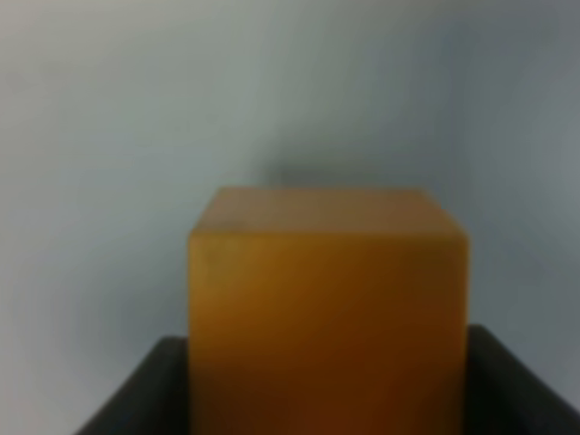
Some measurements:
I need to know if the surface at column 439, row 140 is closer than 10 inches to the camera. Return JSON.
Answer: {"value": true}
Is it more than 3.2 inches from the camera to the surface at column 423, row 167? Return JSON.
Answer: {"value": true}
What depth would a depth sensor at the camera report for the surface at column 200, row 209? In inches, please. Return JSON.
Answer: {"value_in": 7.4}
